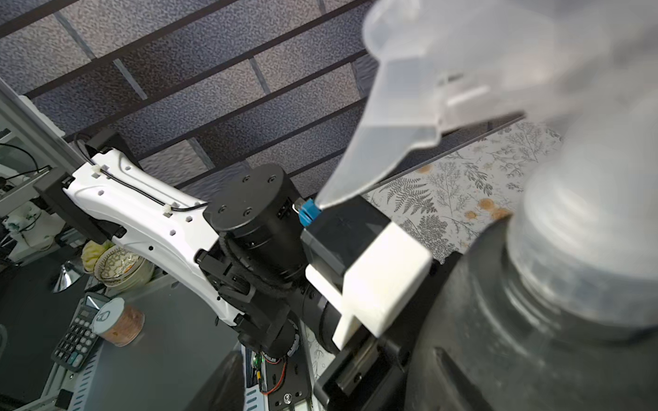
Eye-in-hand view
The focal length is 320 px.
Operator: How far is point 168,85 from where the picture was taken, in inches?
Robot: I'd say 22.1 in.
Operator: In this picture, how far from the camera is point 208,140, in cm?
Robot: Around 64.1 cm.
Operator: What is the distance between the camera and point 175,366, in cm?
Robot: Roughly 62.8 cm.
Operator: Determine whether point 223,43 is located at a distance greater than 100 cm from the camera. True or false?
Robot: false
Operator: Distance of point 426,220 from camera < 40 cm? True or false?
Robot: false
